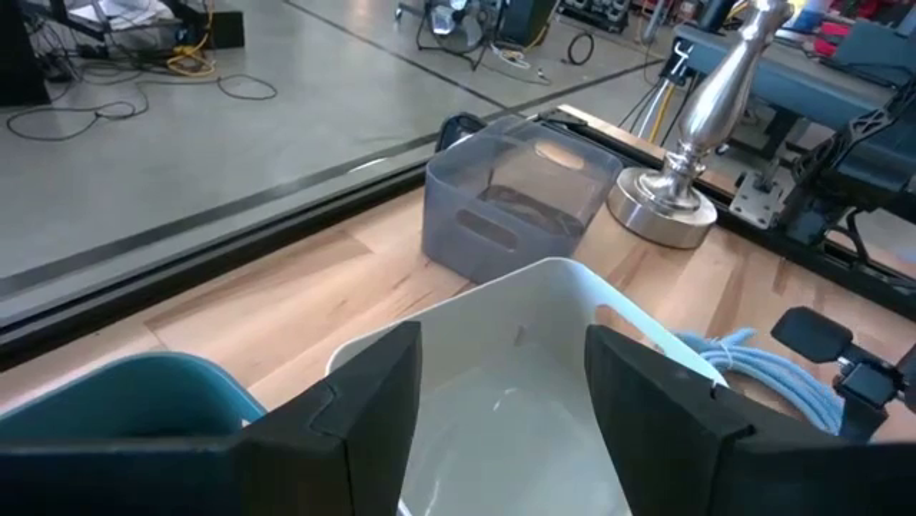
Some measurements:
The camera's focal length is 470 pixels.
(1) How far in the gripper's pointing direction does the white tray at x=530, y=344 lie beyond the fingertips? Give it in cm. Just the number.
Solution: 21
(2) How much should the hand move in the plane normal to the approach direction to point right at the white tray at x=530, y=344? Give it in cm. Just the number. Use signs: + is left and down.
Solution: [-4, 12]
